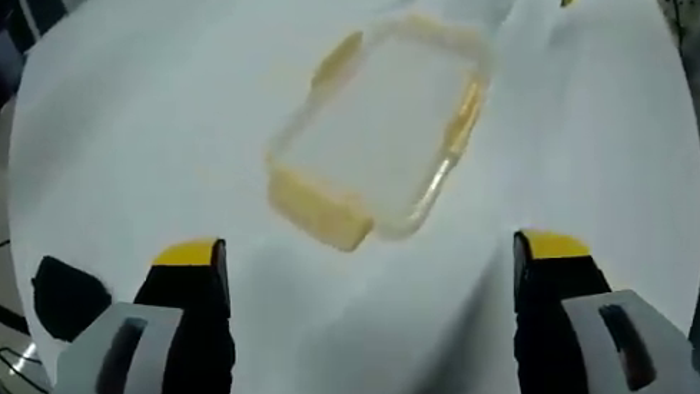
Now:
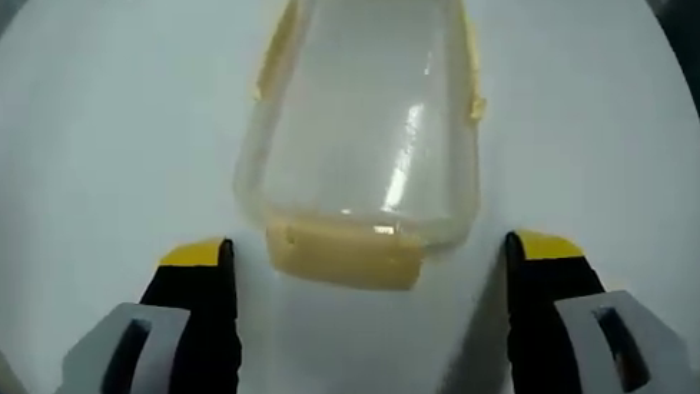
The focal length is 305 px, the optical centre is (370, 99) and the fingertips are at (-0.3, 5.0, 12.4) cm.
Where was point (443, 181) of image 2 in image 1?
[413, 187]
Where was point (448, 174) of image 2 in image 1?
[419, 184]
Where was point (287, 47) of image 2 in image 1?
[345, 67]
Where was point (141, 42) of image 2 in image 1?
[245, 28]
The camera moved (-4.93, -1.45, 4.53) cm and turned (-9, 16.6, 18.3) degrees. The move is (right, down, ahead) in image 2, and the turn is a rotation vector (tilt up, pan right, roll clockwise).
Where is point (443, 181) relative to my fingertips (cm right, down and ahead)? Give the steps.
Same point in image 1: (413, 187)
Lens distortion: small
Without the rotation = (413, 187) rotated by (9, -16.6, -18.3) degrees = (343, 134)
Parallax in x = 343 − 443 = -100 px
Pixels from centre = 343 − 370 = -27 px
Depth = (focal length × move right − pixels from centre × move ahead) / parallax = (305 × (-4.93) − (-27) × 4.53) / (-100) = (-1503.65 − (-122.31)) / (-100) = -1381.34 / (-100) = 13.8 cm
Right of the camera ≈ 3.4 cm
Down from the camera ≈ 3.9 cm
Offset = (right, down, depth) − fingertips = (3.4, 3.9, 13.8) − (-0.3, 5.0, 12.4) = (3.7, -1.1, 1.4) cm
Between the fingers? maybe
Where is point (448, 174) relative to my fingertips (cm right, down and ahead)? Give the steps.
Same point in image 1: (419, 184)
Lens distortion: small
Without the rotation = (419, 184) rotated by (9, -16.6, -18.3) degrees = (347, 129)
Parallax in x = 347 − 448 = -101 px
Pixels from centre = 347 − 370 = -23 px
Depth = (focal length × move right − pixels from centre × move ahead) / parallax = (305 × (-4.93) − (-23) × 4.53) / (-101) = (-1503.65 − (-104.19)) / (-101) = -1399.46 / (-101) = 13.9 cm
Right of the camera ≈ 3.7 cm
Down from the camera ≈ 3.5 cm
Offset = (right, down, depth) − fingertips = (3.7, 3.5, 13.9) − (-0.3, 5.0, 12.4) = (4.0, -1.5, 1.5) cm
Between the fingers? maybe
